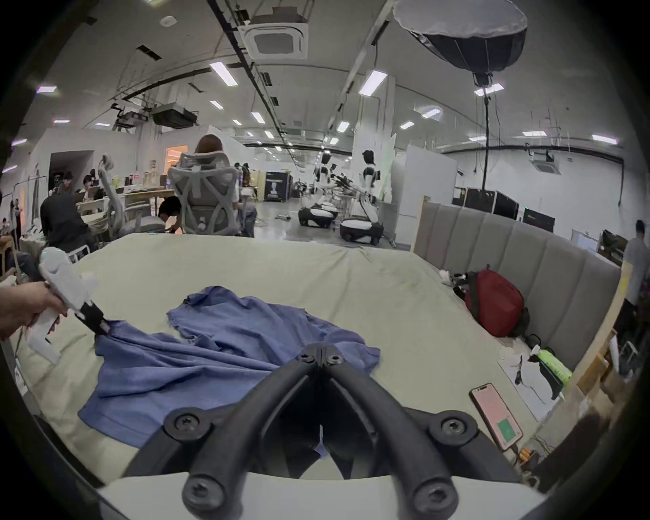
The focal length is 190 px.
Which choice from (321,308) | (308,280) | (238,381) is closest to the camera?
(238,381)

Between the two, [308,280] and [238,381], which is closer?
[238,381]

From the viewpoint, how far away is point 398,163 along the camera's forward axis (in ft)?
9.884

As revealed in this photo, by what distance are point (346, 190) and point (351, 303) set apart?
3.284 meters

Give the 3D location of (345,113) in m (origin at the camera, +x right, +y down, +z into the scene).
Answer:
(0.722, -5.165, 5.512)

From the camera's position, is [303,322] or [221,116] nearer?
[303,322]

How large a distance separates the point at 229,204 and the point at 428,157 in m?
3.000

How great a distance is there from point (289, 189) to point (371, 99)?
170.72 inches

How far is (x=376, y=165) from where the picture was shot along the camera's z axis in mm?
3053

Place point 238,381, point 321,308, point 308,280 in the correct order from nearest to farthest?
point 238,381, point 321,308, point 308,280

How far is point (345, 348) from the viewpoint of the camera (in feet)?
1.075

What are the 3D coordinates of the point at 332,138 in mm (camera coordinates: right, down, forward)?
(323, -4944, 6863)

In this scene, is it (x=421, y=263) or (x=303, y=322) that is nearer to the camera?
(x=303, y=322)

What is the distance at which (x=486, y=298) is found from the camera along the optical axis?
1.545 feet

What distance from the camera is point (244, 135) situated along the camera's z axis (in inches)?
257.67

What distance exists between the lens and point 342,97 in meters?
4.902

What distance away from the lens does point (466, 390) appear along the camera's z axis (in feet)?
0.847

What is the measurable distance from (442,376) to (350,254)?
2.384ft

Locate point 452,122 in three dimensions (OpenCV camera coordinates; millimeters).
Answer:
(4970, -5376, 5108)

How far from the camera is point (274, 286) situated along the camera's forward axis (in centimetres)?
57.9

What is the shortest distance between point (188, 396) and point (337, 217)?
4095 mm

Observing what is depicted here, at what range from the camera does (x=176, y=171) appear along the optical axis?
2.921 ft

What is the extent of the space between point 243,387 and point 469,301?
0.708m
